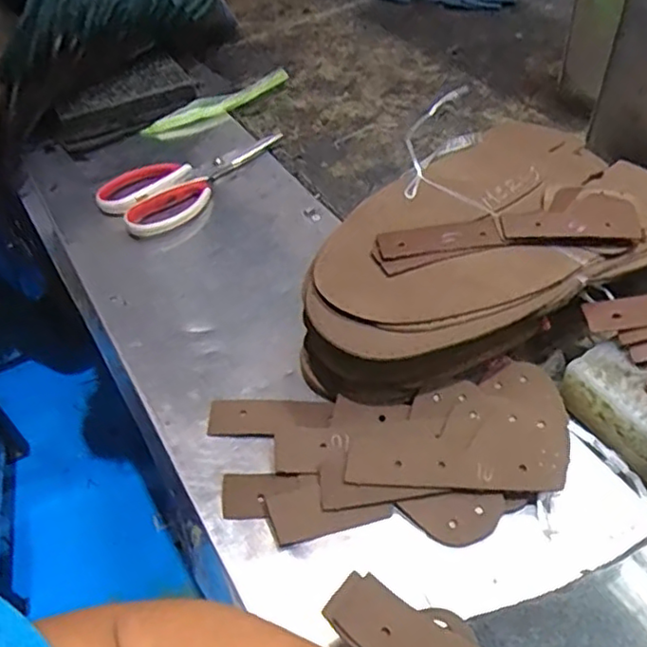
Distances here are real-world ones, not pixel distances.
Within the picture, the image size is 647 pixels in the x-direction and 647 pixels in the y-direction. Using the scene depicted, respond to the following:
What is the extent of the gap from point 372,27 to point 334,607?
849 mm

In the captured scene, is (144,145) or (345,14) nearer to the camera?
(144,145)

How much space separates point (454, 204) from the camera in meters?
0.512

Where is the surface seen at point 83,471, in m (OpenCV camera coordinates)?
(-0.531, 0.329, 1.413)

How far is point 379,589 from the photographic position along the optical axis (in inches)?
13.35

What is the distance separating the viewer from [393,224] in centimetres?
48.6

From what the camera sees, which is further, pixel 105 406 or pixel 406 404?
pixel 105 406

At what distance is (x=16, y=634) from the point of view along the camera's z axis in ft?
0.846

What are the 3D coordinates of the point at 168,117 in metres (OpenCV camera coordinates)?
(-0.187, -0.249, 0.769)

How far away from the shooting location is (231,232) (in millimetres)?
619

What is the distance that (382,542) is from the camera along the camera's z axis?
1.320ft

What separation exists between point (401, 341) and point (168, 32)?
0.588 metres

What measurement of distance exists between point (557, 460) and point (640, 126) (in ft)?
1.104

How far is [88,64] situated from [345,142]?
305 mm

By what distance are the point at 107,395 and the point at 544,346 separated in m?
1.190

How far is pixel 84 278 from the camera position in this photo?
0.613 meters

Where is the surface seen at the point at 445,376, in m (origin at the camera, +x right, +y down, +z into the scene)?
(0.087, 0.038, 0.457)

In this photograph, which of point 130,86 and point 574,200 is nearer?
point 574,200

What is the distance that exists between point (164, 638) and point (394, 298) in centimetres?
25.7

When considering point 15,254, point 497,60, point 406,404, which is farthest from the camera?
point 15,254

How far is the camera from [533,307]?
0.430 m

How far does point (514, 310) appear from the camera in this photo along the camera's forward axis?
0.425 m

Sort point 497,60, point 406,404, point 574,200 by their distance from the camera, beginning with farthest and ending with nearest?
point 497,60 > point 574,200 > point 406,404
